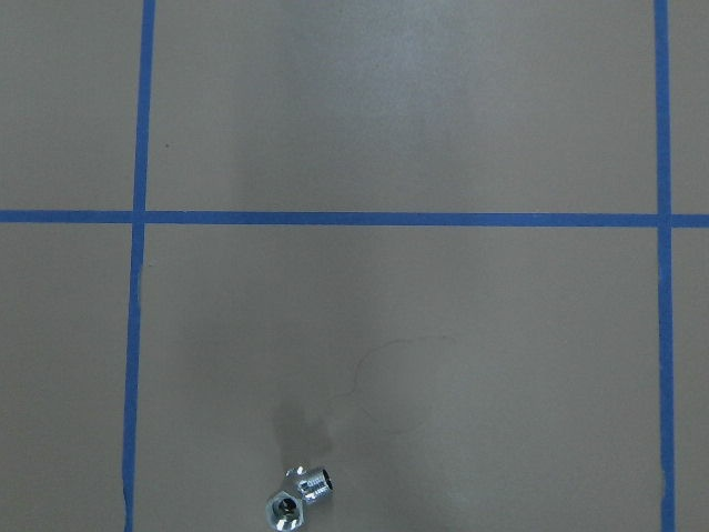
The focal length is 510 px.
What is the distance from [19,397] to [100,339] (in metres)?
0.080

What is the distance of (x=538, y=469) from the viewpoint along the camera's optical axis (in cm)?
38.3

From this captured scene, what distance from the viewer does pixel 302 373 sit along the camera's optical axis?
39.4cm

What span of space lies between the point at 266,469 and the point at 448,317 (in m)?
0.181

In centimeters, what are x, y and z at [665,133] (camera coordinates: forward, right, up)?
(38.6, 23.5, 10.0)

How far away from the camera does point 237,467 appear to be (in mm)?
393

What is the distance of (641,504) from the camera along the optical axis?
0.378 meters

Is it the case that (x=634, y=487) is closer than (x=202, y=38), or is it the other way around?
(x=634, y=487)

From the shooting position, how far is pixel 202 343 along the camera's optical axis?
399mm

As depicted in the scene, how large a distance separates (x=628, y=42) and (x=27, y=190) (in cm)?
48.6

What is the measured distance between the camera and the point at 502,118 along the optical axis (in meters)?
0.393

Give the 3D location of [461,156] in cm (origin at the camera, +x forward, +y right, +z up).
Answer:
(39.4, 8.2, 8.5)

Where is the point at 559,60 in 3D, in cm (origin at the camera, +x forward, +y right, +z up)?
(39.2, 15.8, 15.8)

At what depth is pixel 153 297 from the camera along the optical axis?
15.83 inches

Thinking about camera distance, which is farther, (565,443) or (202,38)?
(202,38)

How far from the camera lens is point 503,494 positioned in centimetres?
38.3

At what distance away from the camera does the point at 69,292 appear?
0.405 meters

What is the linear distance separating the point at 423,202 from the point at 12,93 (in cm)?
34.4

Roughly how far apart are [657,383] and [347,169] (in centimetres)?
28.3

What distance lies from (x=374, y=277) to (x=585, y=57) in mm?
233
